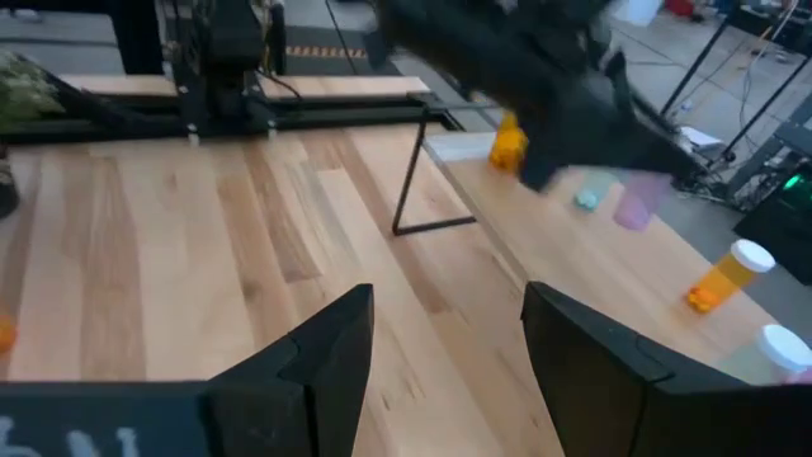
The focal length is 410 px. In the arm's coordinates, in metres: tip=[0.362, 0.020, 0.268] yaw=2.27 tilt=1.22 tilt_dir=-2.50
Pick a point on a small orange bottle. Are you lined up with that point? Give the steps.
Small orange bottle: at (749, 260)
Where the gripper would land if it went straight down: below the image
Gap right in the image ~ 0.247 m
Gap up in the image ~ 0.136 m
Image right, in the arm's axes = (cos(yaw), sin(yaw)) = (cos(2.27), sin(2.27)) = (-0.644, 0.765)
Image up, in the arm's axes = (-sin(yaw), cos(yaw)) = (-0.765, -0.644)
Move = gap right * image right + gap up * image up = 0.247 * (-0.644, 0.765) + 0.136 * (-0.765, -0.644) = (-0.263, 0.101) m
Goal = tip + move = (0.362, 0.020) + (-0.263, 0.101) = (0.099, 0.121) m
Distance to move = sqrt((-0.263)**2 + 0.101**2) = 0.282 m
Lined up (within 0.02 m)? 0.282 >= 0.02, so no
